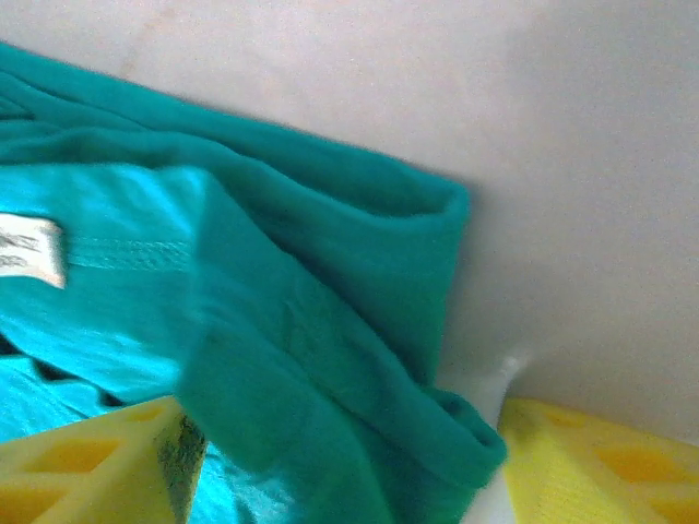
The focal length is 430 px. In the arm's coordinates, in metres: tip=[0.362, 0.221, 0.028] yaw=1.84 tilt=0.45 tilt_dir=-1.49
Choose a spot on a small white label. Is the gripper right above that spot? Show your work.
Small white label: pixel (30, 240)
Going straight down, the gripper lands at: (353, 415)
Gap right in the image ≈ -0.068 m
Gap up in the image ≈ 0.036 m
Image right, in the arm's axes = (cos(yaw), sin(yaw)) = (cos(1.84), sin(1.84)) = (-0.266, 0.964)
Image up, in the arm's axes = (-sin(yaw), cos(yaw)) = (-0.964, -0.266)
Move = gap right * image right + gap up * image up = -0.068 * (-0.266, 0.964) + 0.036 * (-0.964, -0.266) = (-0.017, -0.075) m
Target = tip + move = (0.362, 0.221) + (-0.017, -0.075) = (0.345, 0.146) m
Distance to move = sqrt((-0.017)^2 + (-0.075)^2) = 0.077 m
Lined up (within 0.02 m)? 0.077 >= 0.02, so no
